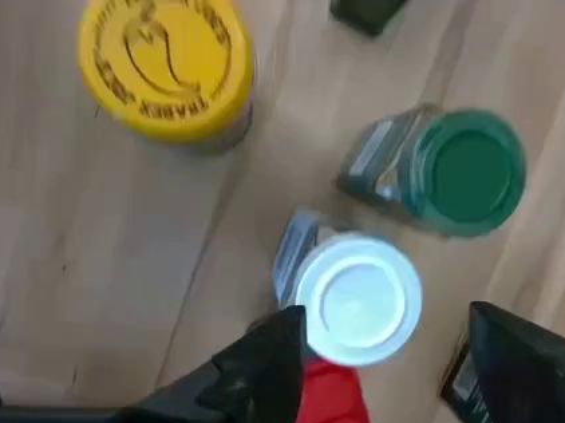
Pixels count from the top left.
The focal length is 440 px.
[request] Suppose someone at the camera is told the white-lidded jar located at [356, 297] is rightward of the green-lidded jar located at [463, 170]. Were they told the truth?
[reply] No
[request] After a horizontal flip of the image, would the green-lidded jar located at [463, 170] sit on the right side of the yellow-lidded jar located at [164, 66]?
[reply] No
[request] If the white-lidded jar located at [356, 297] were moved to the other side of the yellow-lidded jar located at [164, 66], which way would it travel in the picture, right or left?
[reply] Left
